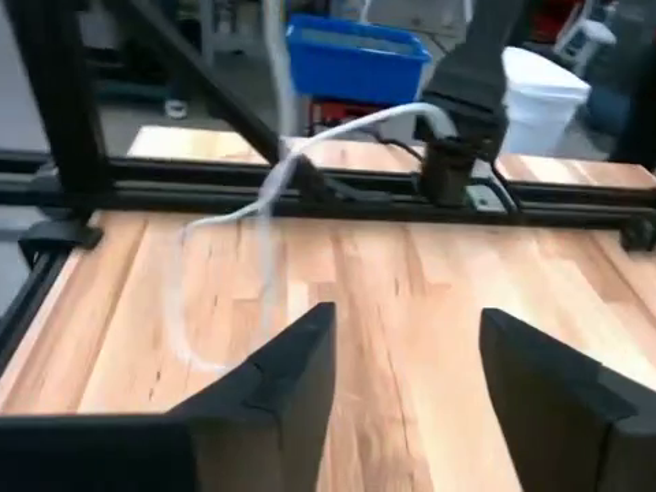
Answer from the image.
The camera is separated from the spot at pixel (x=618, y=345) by 0.37 m.
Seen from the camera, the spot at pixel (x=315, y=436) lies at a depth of 0.08 m.
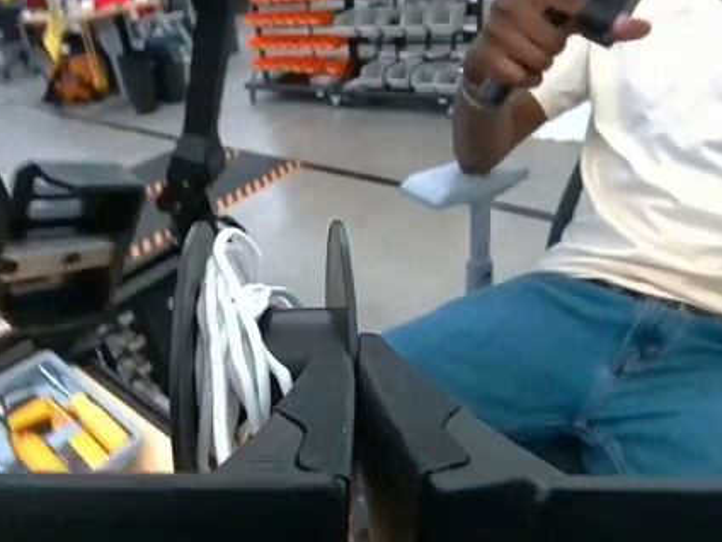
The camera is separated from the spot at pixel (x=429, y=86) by 3.29 m.
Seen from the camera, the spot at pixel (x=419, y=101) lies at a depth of 3.45 m.
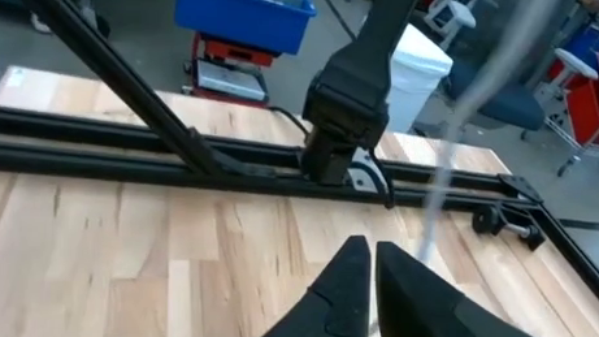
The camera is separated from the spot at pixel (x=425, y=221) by 0.53 m.
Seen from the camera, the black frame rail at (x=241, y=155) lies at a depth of 0.50 m.
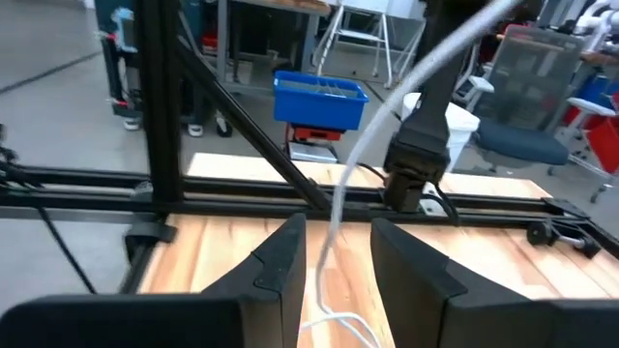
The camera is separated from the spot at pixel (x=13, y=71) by 2.62 m.
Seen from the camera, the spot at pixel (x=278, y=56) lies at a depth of 2.94 m.
